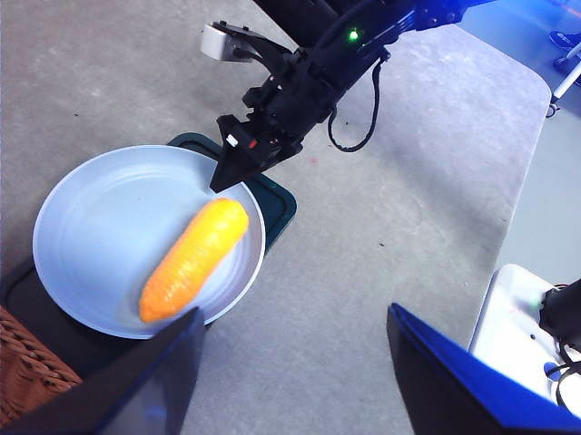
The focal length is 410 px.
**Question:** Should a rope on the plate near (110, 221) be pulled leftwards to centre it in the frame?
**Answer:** No

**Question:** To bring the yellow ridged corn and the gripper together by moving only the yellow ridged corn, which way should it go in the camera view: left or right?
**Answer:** Right

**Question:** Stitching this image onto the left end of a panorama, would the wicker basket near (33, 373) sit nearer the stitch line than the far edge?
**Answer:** No

